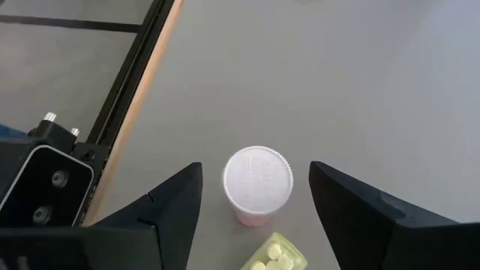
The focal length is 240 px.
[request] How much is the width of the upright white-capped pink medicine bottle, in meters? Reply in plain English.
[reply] Best guess: 0.027 m.
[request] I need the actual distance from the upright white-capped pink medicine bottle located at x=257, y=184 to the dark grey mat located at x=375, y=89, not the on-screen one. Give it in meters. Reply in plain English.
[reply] 0.140 m
